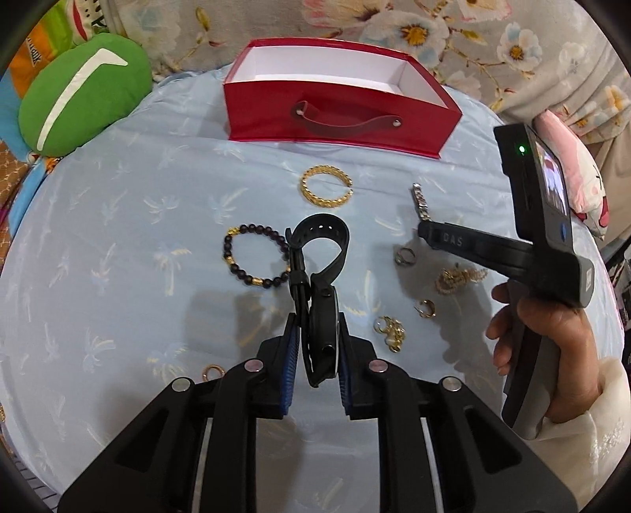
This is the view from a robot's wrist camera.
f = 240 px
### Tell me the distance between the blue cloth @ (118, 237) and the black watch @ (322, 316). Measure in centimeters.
24.3 centimeters

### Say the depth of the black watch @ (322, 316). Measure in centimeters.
10.1 centimeters

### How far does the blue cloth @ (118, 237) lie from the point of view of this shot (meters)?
0.200 meters

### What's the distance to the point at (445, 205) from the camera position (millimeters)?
277 millimeters

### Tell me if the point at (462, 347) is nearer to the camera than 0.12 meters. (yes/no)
No

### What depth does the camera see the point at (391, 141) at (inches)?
12.3 inches

